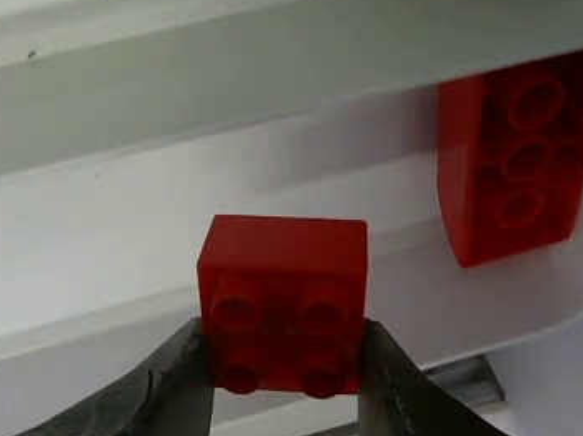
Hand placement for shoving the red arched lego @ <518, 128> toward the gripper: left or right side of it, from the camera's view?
Right

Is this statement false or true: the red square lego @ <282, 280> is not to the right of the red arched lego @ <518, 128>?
True

